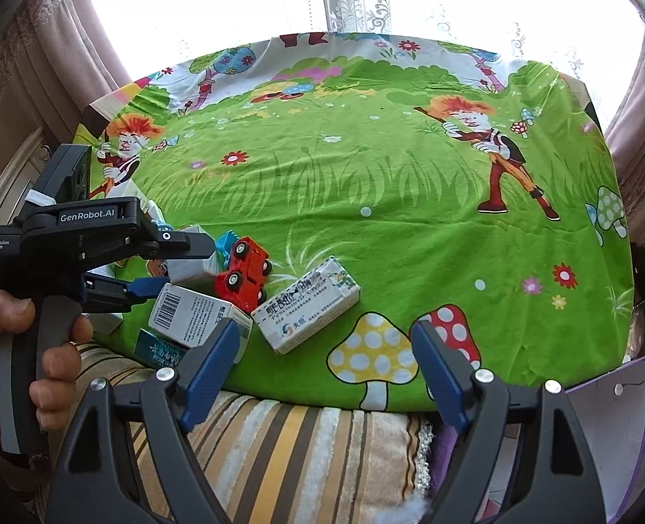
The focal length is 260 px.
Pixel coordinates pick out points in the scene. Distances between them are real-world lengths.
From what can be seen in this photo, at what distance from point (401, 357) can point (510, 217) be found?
178 millimetres

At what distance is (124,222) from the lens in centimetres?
10.6

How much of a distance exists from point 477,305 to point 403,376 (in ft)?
0.267

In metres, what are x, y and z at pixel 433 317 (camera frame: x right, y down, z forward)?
(0.084, 0.042, 0.184)

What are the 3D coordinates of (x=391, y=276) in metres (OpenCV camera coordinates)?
(0.055, 0.012, 0.204)

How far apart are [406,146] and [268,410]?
295 mm

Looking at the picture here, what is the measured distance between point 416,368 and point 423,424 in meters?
0.046

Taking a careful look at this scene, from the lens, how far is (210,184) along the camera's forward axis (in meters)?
0.287

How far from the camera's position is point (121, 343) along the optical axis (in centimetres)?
20.4

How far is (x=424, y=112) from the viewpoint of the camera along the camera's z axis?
0.313 m

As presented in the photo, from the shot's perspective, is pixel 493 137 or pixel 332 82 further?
pixel 332 82

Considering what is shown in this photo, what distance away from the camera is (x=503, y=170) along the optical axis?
0.243 metres

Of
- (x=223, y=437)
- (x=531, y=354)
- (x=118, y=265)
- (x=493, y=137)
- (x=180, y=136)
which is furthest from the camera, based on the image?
(x=180, y=136)

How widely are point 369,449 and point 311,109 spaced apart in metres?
0.404

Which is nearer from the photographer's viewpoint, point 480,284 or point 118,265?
point 480,284

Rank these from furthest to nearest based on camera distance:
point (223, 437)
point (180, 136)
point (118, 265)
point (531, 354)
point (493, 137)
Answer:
point (180, 136) → point (493, 137) → point (118, 265) → point (531, 354) → point (223, 437)

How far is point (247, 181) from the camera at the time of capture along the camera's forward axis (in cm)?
27.9

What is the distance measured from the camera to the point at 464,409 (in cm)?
6.3

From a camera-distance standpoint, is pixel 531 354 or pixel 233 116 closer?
pixel 531 354

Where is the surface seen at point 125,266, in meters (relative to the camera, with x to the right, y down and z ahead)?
(-0.231, 0.009, 0.246)

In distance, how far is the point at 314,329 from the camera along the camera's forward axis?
0.181 meters

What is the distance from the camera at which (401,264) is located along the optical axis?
20.8cm

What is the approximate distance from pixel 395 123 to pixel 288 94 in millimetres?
206
